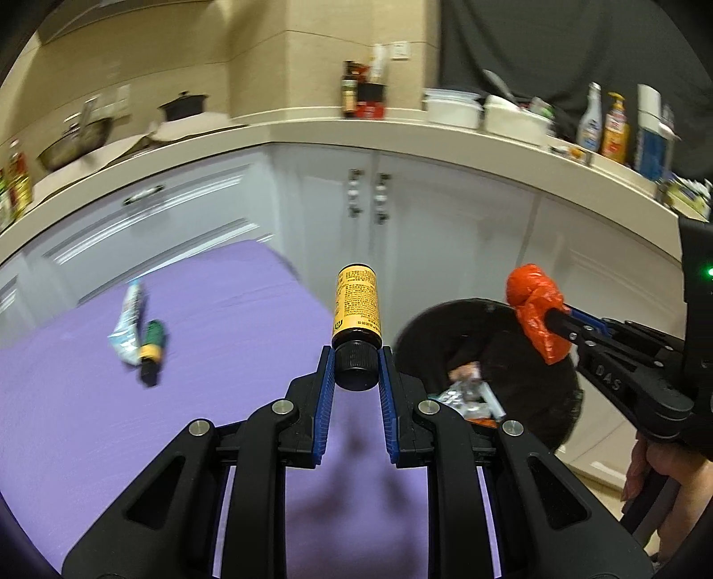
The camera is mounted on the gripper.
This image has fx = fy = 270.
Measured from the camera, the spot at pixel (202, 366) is 21.5 centimetres away.
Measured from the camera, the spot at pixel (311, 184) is 71.5 centimetres away.
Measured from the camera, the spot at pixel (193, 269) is 34.6 centimetres away.
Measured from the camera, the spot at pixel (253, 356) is 22.9 centimetres away.
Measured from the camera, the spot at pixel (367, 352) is 11.5 centimetres away.
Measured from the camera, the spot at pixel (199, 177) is 61.9 centimetres away.
